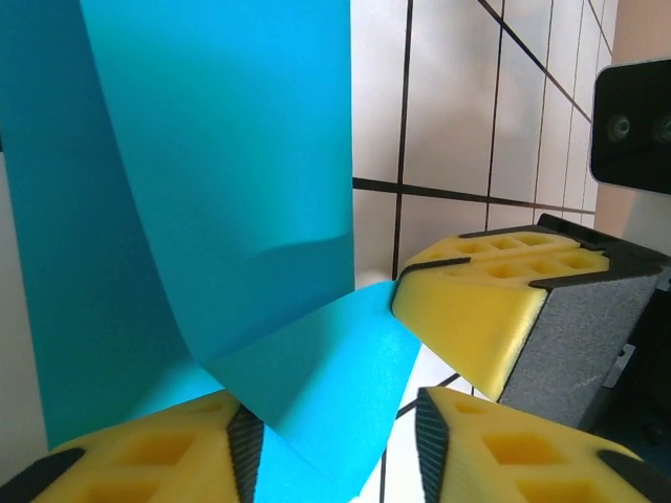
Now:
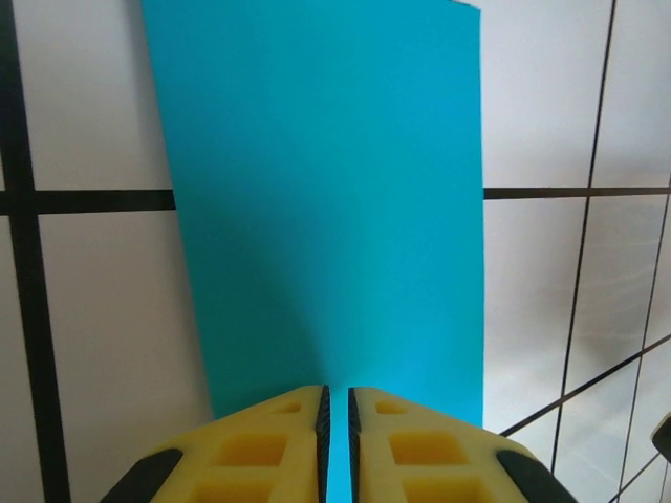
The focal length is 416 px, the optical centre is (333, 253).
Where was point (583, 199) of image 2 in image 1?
[485, 205]
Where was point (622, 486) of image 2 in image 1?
hidden
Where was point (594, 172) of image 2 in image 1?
[491, 185]
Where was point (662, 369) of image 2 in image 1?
hidden
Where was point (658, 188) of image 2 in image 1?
[528, 203]
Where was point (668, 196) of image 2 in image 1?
[534, 210]
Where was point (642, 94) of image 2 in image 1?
[516, 133]
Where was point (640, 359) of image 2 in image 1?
hidden
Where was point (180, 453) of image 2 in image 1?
on the gripper
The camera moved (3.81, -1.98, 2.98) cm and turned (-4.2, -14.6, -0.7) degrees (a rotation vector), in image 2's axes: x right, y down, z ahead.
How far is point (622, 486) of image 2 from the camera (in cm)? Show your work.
In image 1: hidden, so can't triangulate
Estimated depth ≈ 27.7 cm
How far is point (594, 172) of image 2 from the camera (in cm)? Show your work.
In image 1: (491, 185)
Lens distortion: small
Without the rotation = (491, 185) rotated by (4.2, 14.6, 0.7) degrees = (634, 143)
Shift in x = 634 - 594 = 40 px
Pixels from centre = 634 - 333 = 301 px
Depth = (focal length · move right - pixels from centre · move ahead) / shift = (416 · 3.81 - 301 · 2.98) / 40 = (1584.96 - 896.98) / 40 = 687.98 / 40 = 17.2 cm
